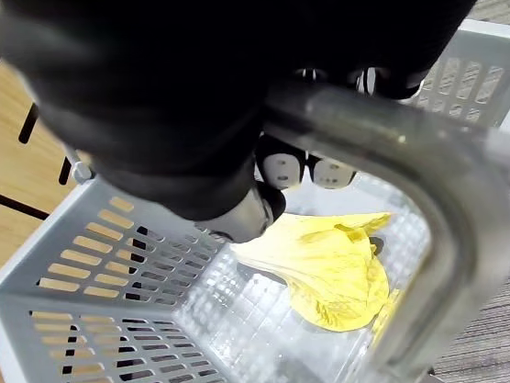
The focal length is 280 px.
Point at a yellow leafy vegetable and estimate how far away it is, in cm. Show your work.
Pixel: (321, 291)
Edge pixels: (311, 216), (312, 322)
Size in pixels = sqrt((312 - 311)^2 + (322 - 216)^2) = 106 px
Physical size ≈ 11.4 cm
Distance = focal length * physical size / size in pixels = 280 * 11.4 / 106 = 30.1 cm
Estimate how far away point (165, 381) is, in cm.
25.3
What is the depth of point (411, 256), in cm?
29.4
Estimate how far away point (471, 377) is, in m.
0.586
